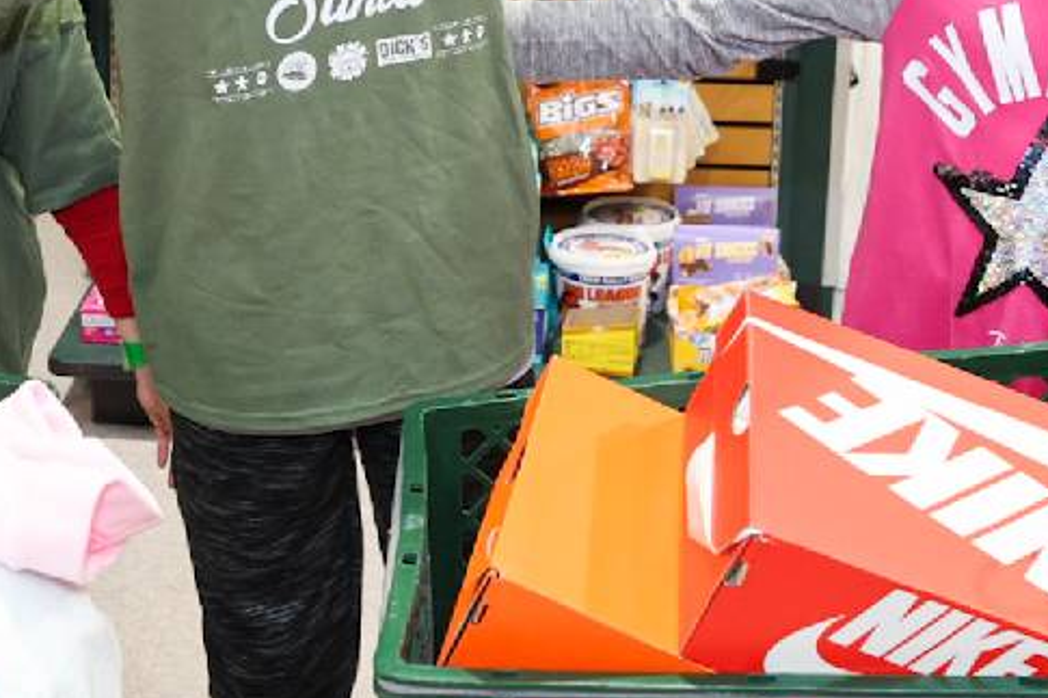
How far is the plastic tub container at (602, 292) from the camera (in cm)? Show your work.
Edge pixels: (602, 224), (602, 374)
Real span ≈ 23.5 cm
Span in the image = 374 − 224 = 150 px
Focal length ≈ 2050 px
Distance from the camera = focal length × real span / span in the image = 2050 × 23.5 / 150 = 321.2 cm
